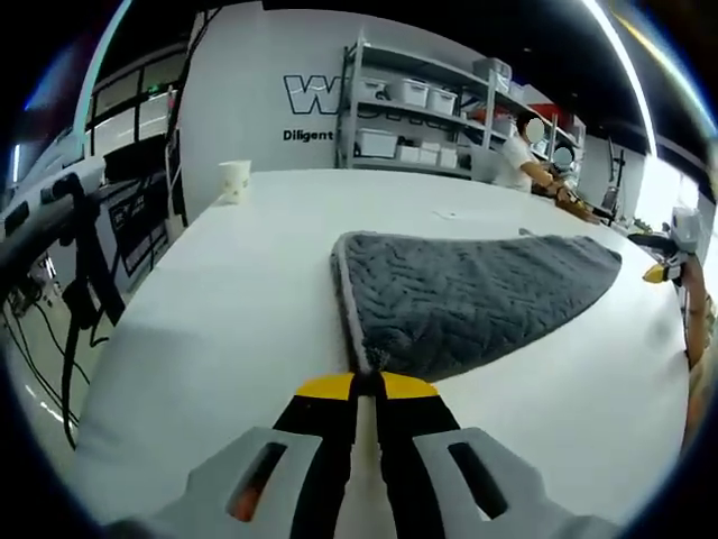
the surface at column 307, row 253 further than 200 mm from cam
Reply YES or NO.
YES
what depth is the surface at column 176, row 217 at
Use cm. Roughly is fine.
186 cm.
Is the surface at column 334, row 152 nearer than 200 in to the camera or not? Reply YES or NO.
YES
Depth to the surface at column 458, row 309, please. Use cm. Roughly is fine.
It's 17 cm away.
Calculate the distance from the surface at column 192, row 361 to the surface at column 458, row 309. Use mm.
I'd say 194 mm.
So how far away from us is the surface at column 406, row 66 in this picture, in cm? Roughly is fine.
It's roughly 183 cm from the lens.
